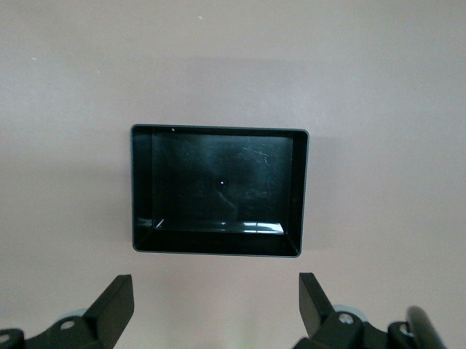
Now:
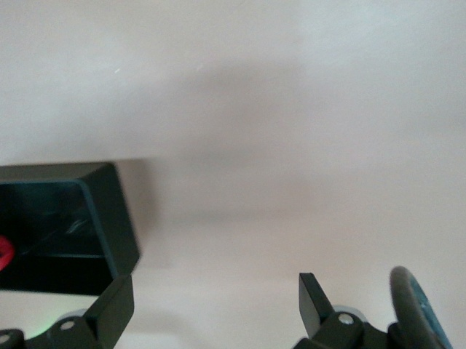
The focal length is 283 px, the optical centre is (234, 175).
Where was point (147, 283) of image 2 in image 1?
[1, 258]
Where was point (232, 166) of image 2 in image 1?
[107, 152]
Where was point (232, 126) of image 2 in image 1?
[113, 119]
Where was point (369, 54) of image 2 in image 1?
[211, 89]
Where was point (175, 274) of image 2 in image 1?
[34, 249]
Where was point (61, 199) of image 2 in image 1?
out of view
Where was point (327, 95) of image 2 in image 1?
[182, 110]
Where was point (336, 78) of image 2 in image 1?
[189, 100]
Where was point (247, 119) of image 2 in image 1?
[125, 116]
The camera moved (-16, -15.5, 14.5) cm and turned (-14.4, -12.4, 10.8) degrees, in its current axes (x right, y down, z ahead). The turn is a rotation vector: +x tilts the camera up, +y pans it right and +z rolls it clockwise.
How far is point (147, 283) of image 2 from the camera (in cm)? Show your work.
Same point in image 1: (1, 258)
Lens distortion: small
With the camera's turn undone = (1, 258) rotated by (14.4, 12.4, -10.8) degrees = (107, 209)
Shift in y = 209 - 283 = -74 px
Pixels from centre = 209 - 175 = 34 px
Depth = (focal length * move down - pixels from centre * move ahead) / shift = (283 * (-15.5) - 34 * 14.5) / (-74) = (-4386.5 - 493) / (-74) = -4879.5 / (-74) = 65.9 cm
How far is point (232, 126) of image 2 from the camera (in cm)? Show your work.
Same point in image 1: (113, 119)
Lens distortion: small
With the camera's turn undone = (113, 119) rotated by (14.4, 12.4, -10.8) degrees = (159, 66)
Shift in x = 159 - 232 = -73 px
Pixels from centre = 159 - 234 = -75 px
Depth = (focal length * move right - pixels from centre * move ahead) / shift = (283 * (-16) - (-75) * 14.5) / (-73) = (-4528 - (-1087.5)) / (-73) = -3440.5 / (-73) = 47.1 cm
